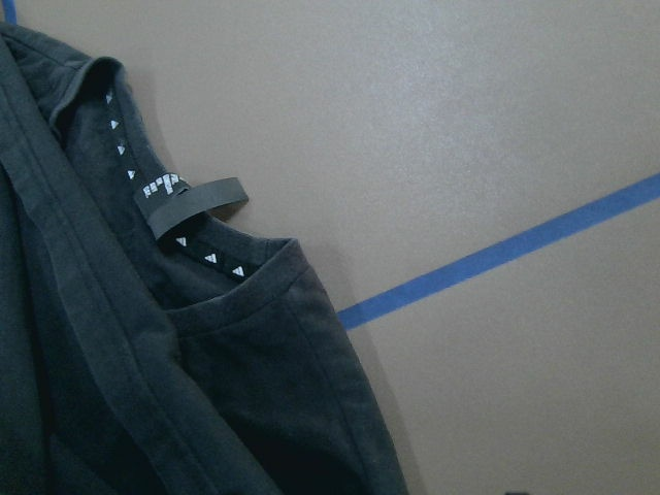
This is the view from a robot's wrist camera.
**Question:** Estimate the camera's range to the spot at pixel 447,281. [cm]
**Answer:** 21.6 centimeters.

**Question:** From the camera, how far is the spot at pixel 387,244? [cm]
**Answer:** 22.8 centimeters.

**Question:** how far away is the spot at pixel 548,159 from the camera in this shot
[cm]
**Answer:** 22.2 centimeters.

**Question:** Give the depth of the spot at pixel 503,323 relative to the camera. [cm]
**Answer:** 20.5 centimeters.

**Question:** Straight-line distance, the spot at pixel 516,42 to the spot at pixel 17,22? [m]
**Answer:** 0.354 meters.

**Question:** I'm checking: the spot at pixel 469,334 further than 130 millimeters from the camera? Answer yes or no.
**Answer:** Yes.

